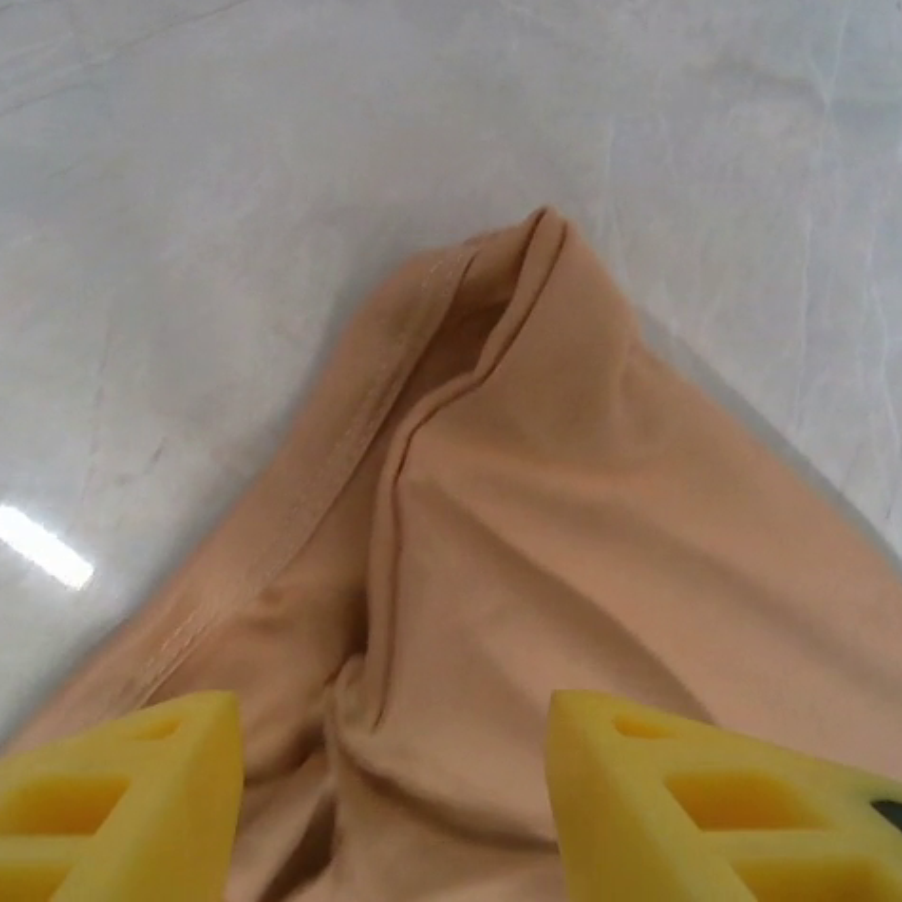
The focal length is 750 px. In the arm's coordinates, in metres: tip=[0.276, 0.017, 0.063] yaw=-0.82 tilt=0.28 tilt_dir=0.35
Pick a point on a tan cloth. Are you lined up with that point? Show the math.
Tan cloth: pixel (502, 513)
Spot straight below the gripper: (367, 611)
Error right in the picture: about 0.023 m
Error up in the picture: about 0.017 m
Picture right, in the arm's axes = (cos(yaw), sin(yaw)) = (cos(-0.82), sin(-0.82)) = (0.682, -0.731)
Picture up, in the arm's axes = (-sin(yaw), cos(yaw)) = (0.731, 0.682)
Move = error right * picture right + error up * picture up = 0.023 * (0.682, -0.731) + 0.017 * (0.731, 0.682) = (0.028, -0.005) m
Goal = tip + move = (0.276, 0.017) + (0.028, -0.005) = (0.304, 0.012) m
Distance to move = sqrt(0.028^2 + (-0.005)^2) = 0.028 m
Lined up (within 0.02 m)? 0.028 >= 0.02, so no
